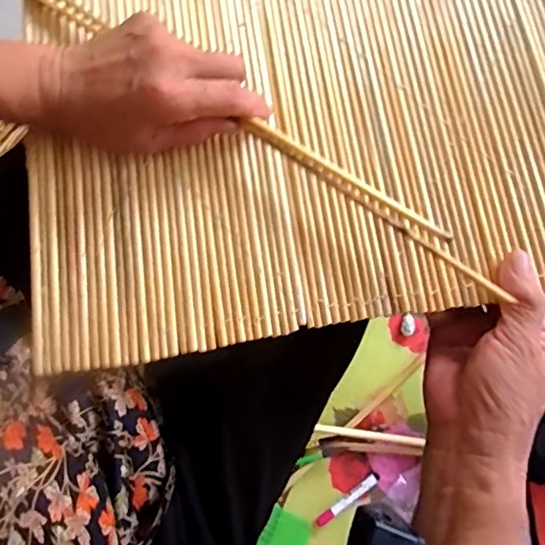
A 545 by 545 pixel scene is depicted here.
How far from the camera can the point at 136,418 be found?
1.119ft

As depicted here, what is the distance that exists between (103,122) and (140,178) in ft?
0.169

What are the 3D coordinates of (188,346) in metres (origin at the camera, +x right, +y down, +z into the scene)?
(-0.055, 0.043, 0.318)

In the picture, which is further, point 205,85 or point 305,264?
point 305,264

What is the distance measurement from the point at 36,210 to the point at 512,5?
38.6 centimetres

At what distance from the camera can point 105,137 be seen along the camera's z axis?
0.961ft

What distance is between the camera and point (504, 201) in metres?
0.331

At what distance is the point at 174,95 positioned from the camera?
26.6 centimetres

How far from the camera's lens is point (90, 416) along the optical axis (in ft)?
1.075

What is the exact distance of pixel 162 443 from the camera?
35.8cm

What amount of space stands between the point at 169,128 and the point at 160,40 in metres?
0.054

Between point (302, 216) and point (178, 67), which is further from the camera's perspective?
point (302, 216)

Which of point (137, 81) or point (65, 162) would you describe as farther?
point (65, 162)

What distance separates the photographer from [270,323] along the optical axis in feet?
1.060

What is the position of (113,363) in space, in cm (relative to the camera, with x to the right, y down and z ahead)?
(-10.3, 5.4, 31.7)

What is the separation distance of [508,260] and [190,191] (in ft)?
0.695

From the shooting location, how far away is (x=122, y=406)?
332 millimetres

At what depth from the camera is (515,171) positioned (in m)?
0.334

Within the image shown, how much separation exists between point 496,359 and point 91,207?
0.890ft

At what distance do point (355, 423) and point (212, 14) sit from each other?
0.628 metres

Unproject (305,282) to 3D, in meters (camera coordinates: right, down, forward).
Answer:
(0.020, 0.003, 0.325)
